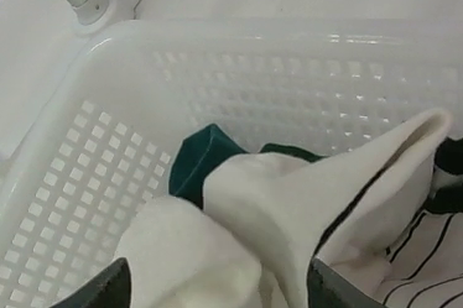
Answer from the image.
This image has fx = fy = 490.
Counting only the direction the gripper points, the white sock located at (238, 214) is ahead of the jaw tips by seven centimetres.
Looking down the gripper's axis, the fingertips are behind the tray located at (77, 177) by fourteen centimetres.
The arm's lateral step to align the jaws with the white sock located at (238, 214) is one centimetre to the right.
